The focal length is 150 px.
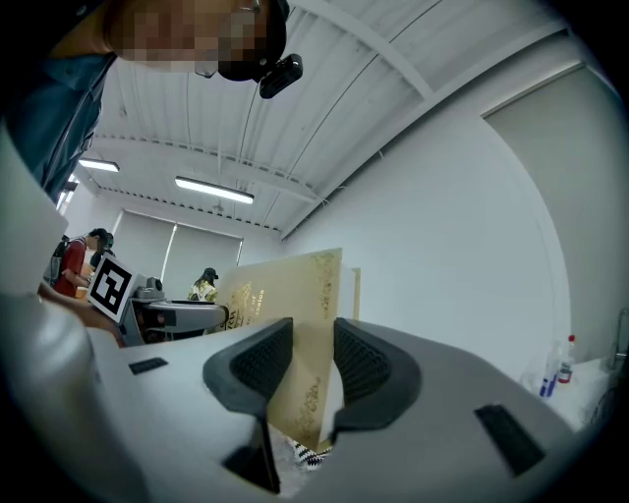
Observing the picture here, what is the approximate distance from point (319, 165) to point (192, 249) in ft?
10.775

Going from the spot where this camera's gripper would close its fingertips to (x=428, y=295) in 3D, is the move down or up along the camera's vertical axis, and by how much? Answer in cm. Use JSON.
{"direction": "down", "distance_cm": 23.0}

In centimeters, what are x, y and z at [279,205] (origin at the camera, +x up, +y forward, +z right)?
(83.6, 270.0, -70.3)

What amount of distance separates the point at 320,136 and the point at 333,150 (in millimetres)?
237

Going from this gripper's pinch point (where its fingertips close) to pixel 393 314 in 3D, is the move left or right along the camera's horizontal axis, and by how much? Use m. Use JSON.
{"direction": "right", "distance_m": 0.561}

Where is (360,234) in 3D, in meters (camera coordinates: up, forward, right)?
(0.160, 1.469, 0.439)

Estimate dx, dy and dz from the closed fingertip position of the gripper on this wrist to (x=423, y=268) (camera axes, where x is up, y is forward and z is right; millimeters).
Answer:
(-70, 751, 707)

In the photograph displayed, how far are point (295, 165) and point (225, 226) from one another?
2.426 m

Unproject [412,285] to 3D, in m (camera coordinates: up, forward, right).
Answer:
(-0.241, 0.897, 0.648)

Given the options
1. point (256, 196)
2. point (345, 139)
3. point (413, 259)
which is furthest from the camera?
point (256, 196)

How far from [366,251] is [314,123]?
1.377 meters

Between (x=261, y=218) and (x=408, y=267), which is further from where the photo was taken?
(x=261, y=218)

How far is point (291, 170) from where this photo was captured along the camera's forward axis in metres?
1.855

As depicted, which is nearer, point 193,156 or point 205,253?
point 193,156

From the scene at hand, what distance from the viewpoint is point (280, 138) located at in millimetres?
1397

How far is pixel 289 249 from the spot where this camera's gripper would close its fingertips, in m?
3.278

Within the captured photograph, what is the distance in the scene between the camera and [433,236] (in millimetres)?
828

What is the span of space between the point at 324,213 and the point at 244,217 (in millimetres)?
2030

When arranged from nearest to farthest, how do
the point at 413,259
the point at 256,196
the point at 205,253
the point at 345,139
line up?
1. the point at 413,259
2. the point at 345,139
3. the point at 256,196
4. the point at 205,253

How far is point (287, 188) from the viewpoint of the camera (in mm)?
1987

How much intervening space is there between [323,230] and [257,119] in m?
1.593

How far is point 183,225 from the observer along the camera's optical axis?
2.798 m

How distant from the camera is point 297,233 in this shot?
121.87 inches

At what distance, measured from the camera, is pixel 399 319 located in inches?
35.70

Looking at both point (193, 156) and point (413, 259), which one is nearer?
point (413, 259)

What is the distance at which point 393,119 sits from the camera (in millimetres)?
1012

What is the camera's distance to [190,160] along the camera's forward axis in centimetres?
139.5
